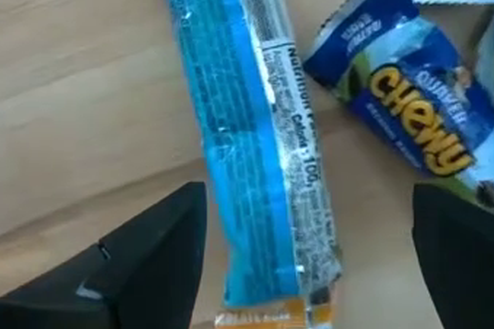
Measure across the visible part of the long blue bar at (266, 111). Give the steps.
Actual size ≈ 3.1 cm
Edge pixels: (199, 125), (309, 103)
Apparent size = sqrt((309 - 199)^2 + (125 - 103)^2) = 112 px
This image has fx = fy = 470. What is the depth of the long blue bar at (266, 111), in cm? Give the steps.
Distance from the camera = focal length * actual size / apparent size = 470 * 3.1 / 112 = 13.0 cm
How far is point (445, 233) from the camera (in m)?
0.087
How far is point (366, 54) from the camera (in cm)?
12.6
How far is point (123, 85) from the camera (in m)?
0.148
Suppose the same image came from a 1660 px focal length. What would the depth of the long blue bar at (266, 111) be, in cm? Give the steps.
Distance from the camera = focal length * actual size / apparent size = 1660 * 3.1 / 112 = 45.9 cm
